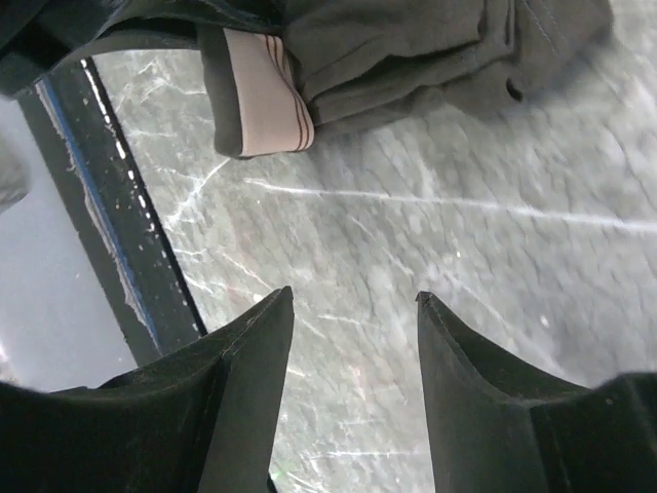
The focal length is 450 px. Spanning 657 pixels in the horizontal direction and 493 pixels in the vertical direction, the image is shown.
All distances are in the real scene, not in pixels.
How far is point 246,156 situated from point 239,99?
0.087ft

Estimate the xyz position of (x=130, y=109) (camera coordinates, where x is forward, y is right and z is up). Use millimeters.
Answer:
(327, -139, 97)

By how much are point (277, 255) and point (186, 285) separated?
0.108m

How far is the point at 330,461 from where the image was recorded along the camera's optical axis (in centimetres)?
31.2

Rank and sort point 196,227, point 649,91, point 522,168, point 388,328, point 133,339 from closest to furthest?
point 649,91
point 522,168
point 388,328
point 196,227
point 133,339

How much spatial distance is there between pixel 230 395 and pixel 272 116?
0.140m

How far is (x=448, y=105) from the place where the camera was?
0.618ft

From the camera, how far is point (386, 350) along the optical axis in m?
0.251

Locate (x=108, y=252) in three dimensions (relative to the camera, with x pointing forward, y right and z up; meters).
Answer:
(0.396, -0.187, -0.005)

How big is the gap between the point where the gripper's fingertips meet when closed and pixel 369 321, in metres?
0.107

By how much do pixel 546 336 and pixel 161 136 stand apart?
27.0 cm

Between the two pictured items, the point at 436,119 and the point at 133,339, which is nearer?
the point at 436,119

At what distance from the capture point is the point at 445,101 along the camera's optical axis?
189 millimetres

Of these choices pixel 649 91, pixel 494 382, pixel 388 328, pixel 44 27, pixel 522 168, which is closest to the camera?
pixel 494 382

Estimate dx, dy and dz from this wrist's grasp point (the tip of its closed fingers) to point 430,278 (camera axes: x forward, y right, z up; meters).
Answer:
(0.070, 0.043, 0.002)

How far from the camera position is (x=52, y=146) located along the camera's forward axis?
1.314 ft

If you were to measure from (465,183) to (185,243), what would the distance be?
0.219 metres

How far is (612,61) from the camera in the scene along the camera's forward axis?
0.148 metres

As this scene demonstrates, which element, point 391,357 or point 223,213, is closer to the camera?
point 391,357

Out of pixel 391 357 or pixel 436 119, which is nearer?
pixel 436 119

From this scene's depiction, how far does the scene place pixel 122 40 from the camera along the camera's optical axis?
0.548ft

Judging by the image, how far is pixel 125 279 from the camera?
39.4 cm

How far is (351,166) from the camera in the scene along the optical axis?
229 mm

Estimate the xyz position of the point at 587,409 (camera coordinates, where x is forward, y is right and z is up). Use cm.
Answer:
(3.7, 2.3, -1.4)

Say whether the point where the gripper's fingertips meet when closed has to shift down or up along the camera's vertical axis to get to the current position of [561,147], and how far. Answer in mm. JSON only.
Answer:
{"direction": "up", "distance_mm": 57}

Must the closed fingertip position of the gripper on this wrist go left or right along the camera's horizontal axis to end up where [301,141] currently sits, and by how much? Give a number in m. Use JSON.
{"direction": "left", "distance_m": 0.020}

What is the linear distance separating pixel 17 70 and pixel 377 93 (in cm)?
12.6
